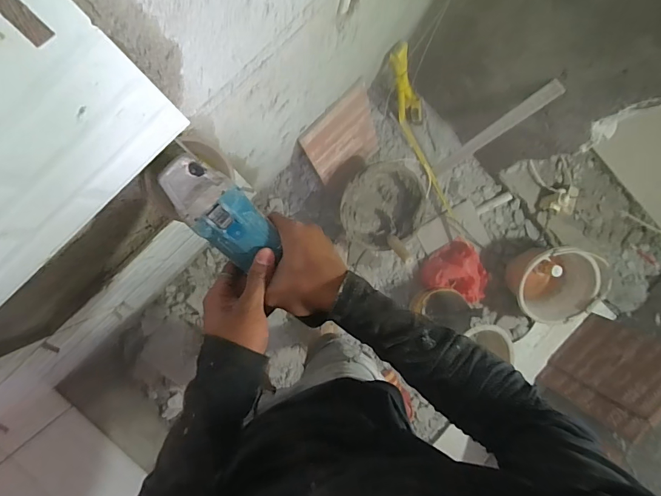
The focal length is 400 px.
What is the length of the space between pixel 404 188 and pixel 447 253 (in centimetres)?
29.8

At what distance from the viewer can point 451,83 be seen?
114.9 cm

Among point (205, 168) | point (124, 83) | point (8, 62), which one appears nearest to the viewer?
point (8, 62)

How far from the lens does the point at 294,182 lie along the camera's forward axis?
1383 mm

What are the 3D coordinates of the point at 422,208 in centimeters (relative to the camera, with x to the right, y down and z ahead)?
(28.0, -12.1, 121.7)

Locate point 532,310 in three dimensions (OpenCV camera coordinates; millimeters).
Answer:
(661, 204, 1307)

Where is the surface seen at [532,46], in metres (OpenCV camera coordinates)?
(0.440, -0.439, 0.871)

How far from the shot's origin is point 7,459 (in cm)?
83.4

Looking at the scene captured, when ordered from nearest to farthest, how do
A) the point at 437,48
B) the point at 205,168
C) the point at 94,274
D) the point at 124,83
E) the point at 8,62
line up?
the point at 8,62, the point at 124,83, the point at 205,168, the point at 94,274, the point at 437,48

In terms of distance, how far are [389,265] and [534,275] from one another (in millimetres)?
528

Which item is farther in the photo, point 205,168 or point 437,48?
point 437,48

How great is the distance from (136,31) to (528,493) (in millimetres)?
425

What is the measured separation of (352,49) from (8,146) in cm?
65.8

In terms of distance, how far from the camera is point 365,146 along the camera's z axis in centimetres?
134.6

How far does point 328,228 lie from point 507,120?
0.659 metres

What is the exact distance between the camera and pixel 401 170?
1.240m

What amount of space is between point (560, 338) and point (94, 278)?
146.5 cm

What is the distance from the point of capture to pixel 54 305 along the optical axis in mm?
582

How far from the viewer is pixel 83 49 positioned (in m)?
0.222

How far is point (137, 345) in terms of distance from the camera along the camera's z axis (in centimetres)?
143.5

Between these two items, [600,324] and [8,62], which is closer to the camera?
[8,62]

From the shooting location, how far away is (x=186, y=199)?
417 mm
